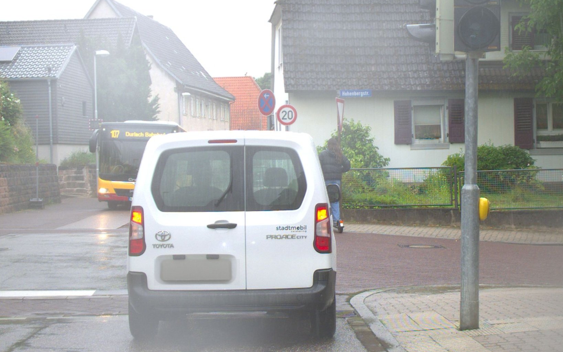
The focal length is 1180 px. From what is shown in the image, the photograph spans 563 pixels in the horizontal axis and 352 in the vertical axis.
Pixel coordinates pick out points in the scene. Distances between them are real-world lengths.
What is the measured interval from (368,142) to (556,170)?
572 centimetres

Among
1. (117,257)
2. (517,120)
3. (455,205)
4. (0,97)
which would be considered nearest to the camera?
(117,257)

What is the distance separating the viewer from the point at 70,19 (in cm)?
6694

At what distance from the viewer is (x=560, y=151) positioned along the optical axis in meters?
34.3

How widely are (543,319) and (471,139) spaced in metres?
23.6

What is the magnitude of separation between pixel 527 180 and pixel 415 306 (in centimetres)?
1745

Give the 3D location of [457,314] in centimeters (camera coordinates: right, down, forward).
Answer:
(171, 134, 1145)

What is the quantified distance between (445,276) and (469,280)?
1.59 ft

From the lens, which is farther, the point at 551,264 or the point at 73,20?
the point at 73,20

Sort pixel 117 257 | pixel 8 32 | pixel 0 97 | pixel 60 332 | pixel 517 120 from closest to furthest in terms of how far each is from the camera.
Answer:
pixel 117 257, pixel 60 332, pixel 517 120, pixel 0 97, pixel 8 32

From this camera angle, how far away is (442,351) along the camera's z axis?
954 cm

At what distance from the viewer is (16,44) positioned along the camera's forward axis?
6510cm

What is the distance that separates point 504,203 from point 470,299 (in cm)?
1593

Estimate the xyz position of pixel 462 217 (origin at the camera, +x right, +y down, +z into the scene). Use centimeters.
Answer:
(370, 83, 2415)

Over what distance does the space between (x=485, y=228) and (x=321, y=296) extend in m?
14.6

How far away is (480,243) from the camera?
2146 centimetres

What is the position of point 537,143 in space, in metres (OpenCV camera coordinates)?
(7.44, -0.94, 34.27)

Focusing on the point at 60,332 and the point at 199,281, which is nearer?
the point at 199,281

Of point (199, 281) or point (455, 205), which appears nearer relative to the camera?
point (199, 281)

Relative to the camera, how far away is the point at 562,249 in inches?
826

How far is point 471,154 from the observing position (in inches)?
1348

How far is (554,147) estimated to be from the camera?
34317 mm

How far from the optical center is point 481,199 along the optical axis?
96.6ft
